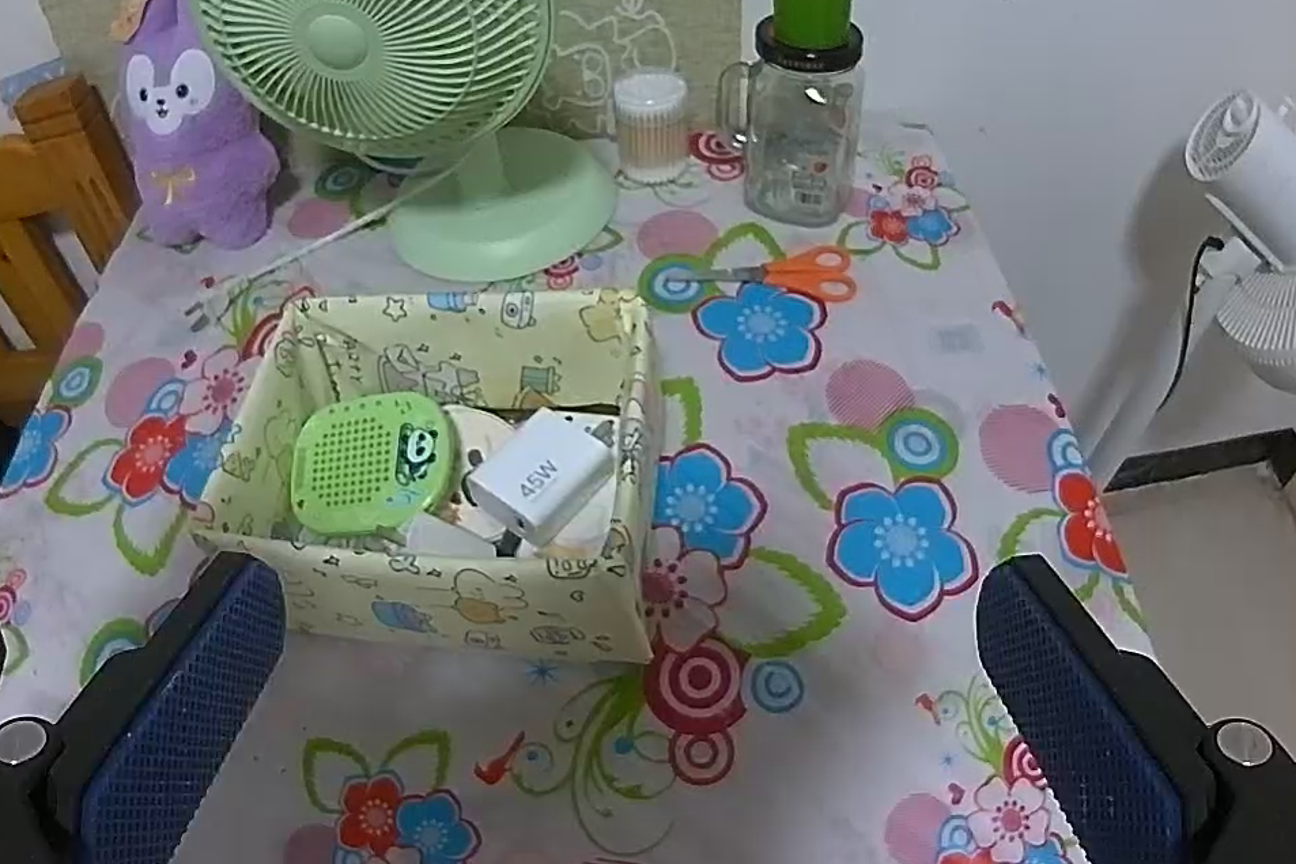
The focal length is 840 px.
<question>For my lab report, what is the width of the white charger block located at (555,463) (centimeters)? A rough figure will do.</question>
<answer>Something like 6 centimeters.</answer>
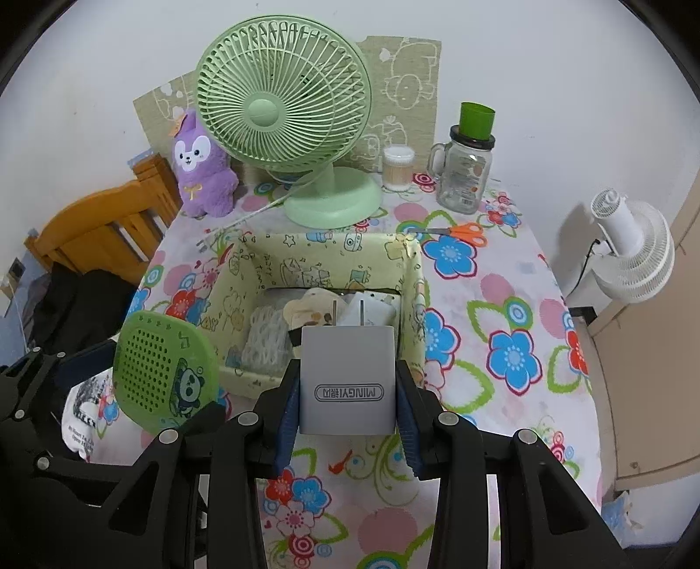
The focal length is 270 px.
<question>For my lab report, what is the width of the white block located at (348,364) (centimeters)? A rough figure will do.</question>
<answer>Something like 4 centimeters.</answer>
